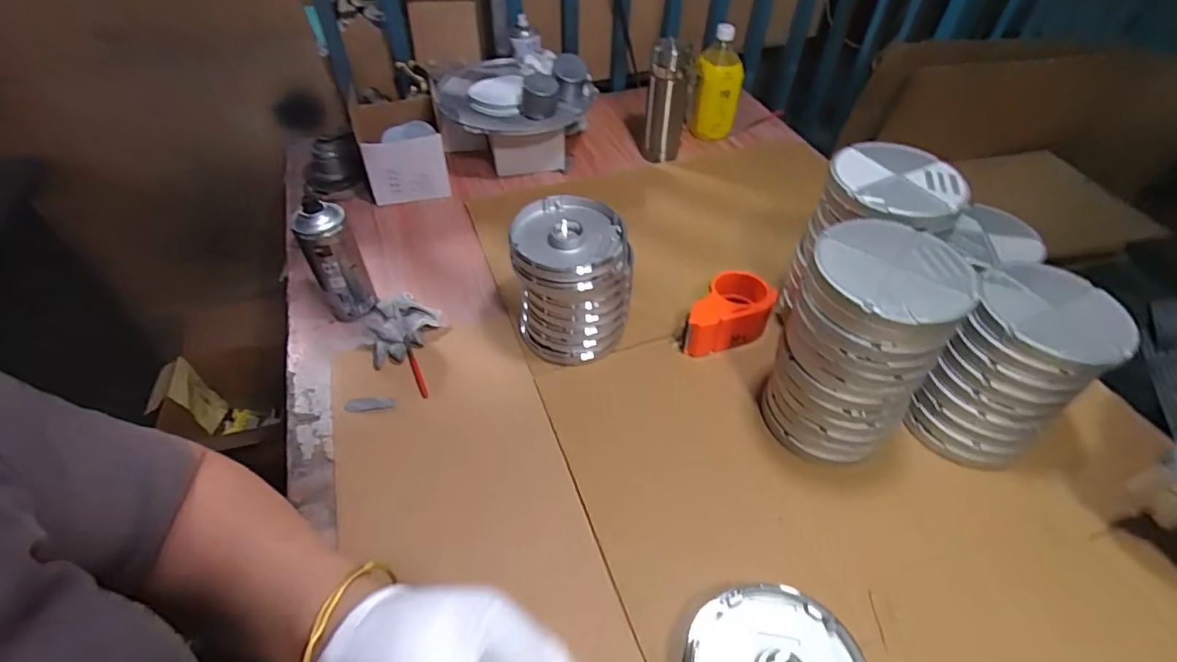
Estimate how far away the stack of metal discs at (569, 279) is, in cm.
69.8
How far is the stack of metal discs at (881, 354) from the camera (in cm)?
57.3
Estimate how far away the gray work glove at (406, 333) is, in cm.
72.5
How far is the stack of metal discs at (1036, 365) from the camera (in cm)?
59.8
